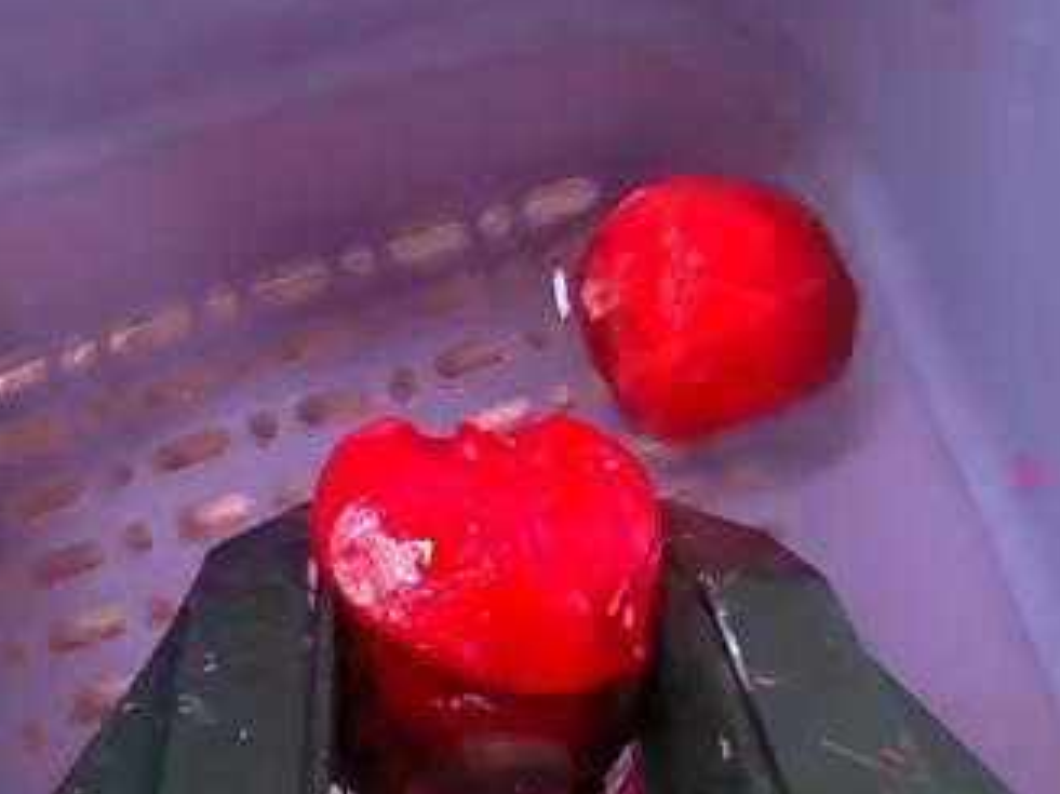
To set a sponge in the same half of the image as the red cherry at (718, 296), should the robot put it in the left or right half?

right

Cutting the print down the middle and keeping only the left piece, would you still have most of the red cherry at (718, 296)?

no

